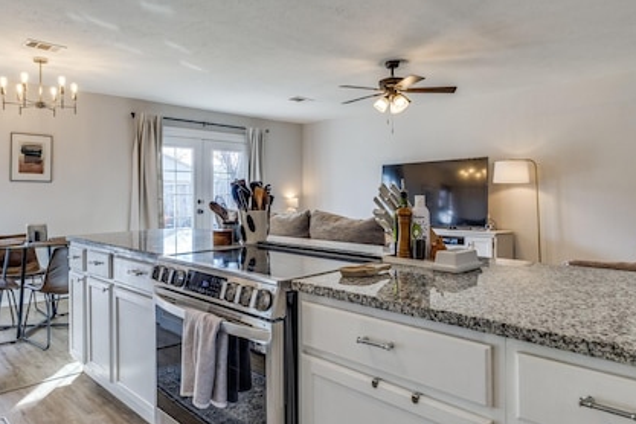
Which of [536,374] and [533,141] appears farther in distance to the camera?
[533,141]

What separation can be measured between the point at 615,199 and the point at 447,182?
5.48 ft

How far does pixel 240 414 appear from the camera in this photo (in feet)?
5.24

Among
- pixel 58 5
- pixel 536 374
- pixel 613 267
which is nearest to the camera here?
pixel 536 374

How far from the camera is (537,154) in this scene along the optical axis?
17.8 feet

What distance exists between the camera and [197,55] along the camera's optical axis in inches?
148

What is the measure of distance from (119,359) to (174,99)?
13.0ft

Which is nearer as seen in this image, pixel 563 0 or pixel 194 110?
pixel 563 0

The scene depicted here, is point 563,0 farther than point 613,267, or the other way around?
point 563,0

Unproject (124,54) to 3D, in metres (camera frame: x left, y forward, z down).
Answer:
(1.65, 3.62, -1.34)

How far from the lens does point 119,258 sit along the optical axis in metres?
2.30

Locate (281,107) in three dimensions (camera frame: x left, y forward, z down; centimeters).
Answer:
(53, 622, -145)

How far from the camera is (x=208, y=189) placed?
21.1 ft

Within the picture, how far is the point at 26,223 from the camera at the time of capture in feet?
15.0

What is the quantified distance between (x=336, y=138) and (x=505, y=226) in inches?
112

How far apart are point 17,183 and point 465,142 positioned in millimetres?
5278

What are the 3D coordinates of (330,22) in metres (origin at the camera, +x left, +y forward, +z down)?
(-0.07, 3.11, -1.31)

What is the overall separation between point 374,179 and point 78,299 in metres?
4.82

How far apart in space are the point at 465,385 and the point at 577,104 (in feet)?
16.0

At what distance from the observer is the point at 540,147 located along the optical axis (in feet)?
17.7

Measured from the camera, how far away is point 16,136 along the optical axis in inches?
176

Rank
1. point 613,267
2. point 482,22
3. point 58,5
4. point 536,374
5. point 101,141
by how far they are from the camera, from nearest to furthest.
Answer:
point 536,374 → point 613,267 → point 58,5 → point 482,22 → point 101,141

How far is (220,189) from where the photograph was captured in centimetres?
665
